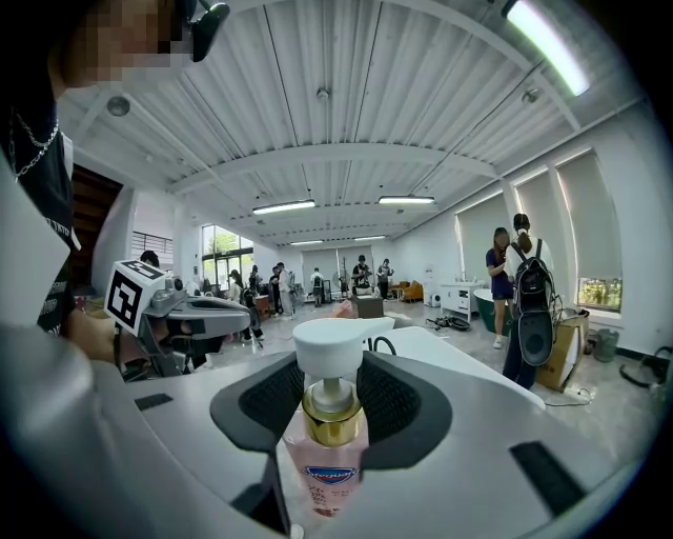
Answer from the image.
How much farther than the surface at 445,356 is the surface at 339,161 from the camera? 1.02 metres
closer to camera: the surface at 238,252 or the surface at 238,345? the surface at 238,345
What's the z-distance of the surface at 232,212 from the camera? 3.08 metres
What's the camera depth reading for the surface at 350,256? 5.22 metres
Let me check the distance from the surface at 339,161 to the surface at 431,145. 1.34 metres
